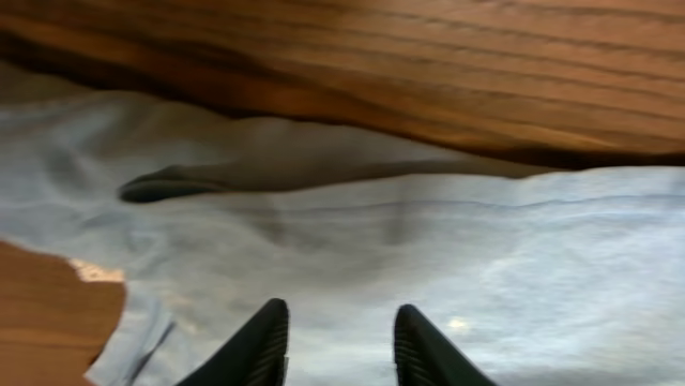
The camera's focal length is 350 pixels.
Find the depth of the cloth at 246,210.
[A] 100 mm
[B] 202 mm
[A] 100 mm
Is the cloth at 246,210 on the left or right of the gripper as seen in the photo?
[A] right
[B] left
[B] left
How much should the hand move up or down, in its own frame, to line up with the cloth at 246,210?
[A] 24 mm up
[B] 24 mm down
[A] 24 mm up
